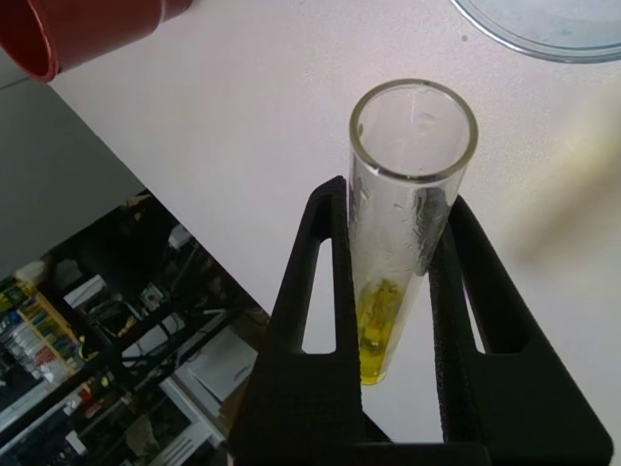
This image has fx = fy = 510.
Is the point at (564,20) more in the foreground than the point at (236,360)? yes
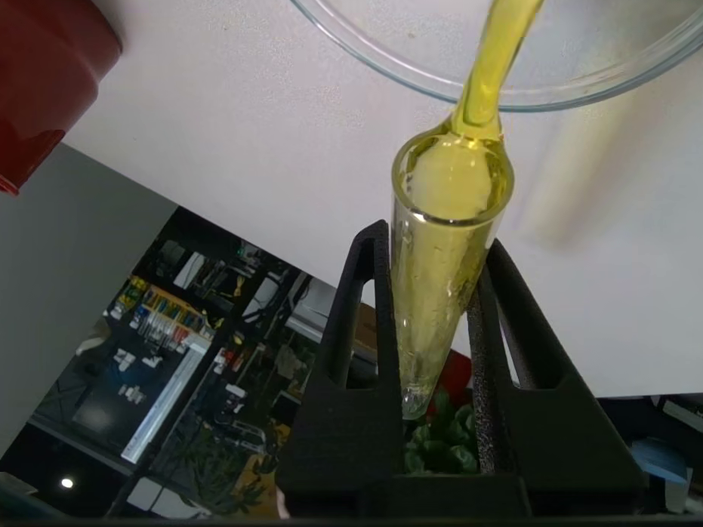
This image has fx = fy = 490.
Is the point at (279,223) more in the foreground than the point at (269,439)? yes
